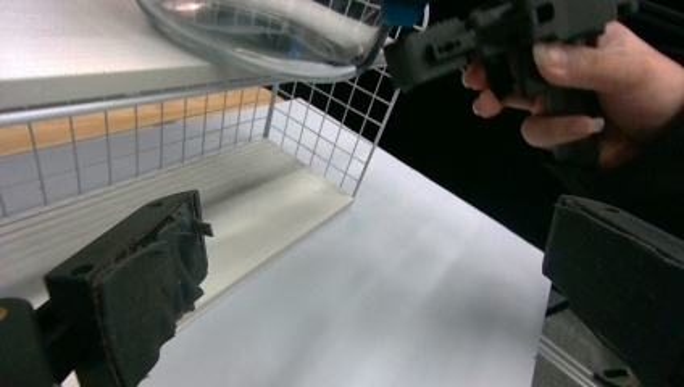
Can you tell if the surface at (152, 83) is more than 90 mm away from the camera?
yes
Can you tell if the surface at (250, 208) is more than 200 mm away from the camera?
yes
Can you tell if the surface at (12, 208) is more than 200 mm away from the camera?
yes
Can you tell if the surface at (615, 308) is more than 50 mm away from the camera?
yes
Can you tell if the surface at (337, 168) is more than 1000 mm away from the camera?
no
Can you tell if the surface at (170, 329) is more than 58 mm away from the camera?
yes
